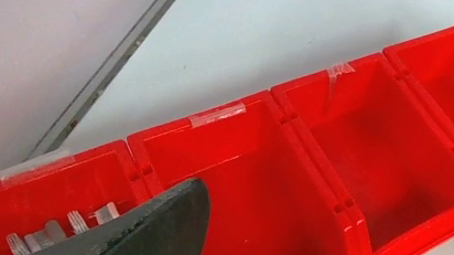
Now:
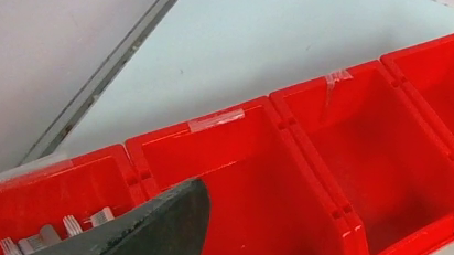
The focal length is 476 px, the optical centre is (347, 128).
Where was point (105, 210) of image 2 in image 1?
[109, 205]
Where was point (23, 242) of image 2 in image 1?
[29, 237]
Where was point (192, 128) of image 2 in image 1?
[193, 123]
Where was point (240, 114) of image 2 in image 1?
[242, 108]
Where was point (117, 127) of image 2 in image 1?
[121, 122]
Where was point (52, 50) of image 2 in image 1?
[55, 46]
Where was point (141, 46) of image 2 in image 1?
[144, 42]
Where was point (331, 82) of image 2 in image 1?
[333, 75]
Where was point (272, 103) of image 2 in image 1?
[274, 97]
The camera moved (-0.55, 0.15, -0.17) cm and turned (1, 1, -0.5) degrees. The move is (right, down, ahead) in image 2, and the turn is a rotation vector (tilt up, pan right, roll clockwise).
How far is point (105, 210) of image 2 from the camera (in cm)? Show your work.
In image 1: (109, 205)
Lens distortion: small
Without the rotation = (109, 205) rotated by (-1, -1, 0.5) degrees = (97, 212)
Parallax in x = 97 - 105 = -8 px, too small to triangulate
Depth ~ 38.3 cm
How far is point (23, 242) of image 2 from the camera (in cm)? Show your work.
In image 1: (29, 237)
Lens distortion: small
Without the rotation = (29, 237) rotated by (-1, -1, 0.5) degrees = (14, 244)
Parallax in x = 14 - 23 = -9 px, too small to triangulate
Depth ~ 35.7 cm
